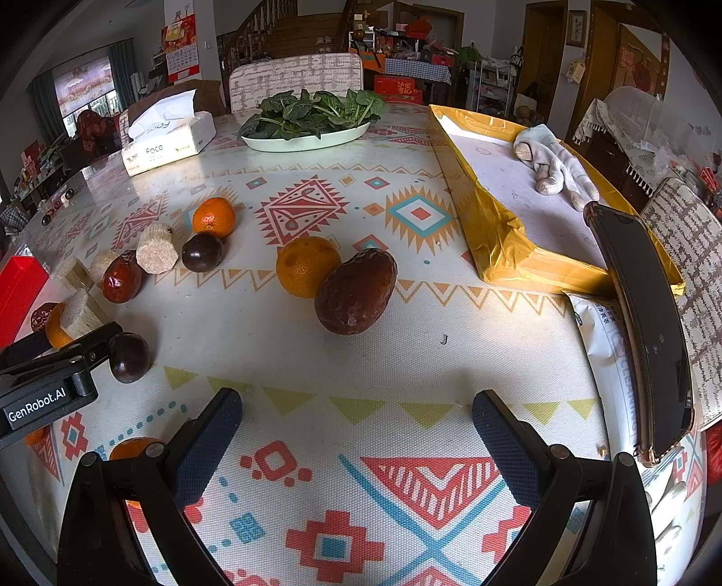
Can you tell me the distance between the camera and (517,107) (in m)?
2.195

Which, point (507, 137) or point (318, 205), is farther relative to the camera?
point (507, 137)

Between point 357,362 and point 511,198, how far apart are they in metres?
0.215

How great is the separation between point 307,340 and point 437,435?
0.074m

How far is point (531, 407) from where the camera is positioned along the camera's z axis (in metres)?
0.109

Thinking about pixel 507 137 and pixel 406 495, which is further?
pixel 507 137

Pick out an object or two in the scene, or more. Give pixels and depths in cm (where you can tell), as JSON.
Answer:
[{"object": "big brown fruit", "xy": [356, 290], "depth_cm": 11.6}, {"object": "yellow box", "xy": [496, 225], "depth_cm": 13.0}, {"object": "grey cloth", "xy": [553, 166], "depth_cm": 22.9}, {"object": "dark phone", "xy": [640, 315]}]

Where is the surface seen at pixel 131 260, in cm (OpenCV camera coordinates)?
(-15.1, -3.4, 13.9)

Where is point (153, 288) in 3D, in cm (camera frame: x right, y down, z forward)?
(-14.0, -1.6, 15.4)

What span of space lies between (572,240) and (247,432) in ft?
0.913

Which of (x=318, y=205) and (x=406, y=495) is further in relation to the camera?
(x=318, y=205)

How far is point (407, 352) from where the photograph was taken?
128 mm

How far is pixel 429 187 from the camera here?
8.69 inches

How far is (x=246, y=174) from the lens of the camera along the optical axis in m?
0.244

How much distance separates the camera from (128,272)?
5.27 inches

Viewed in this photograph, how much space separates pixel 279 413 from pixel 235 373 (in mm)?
30

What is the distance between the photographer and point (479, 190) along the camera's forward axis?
0.141 metres

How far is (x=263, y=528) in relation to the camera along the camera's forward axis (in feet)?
0.263
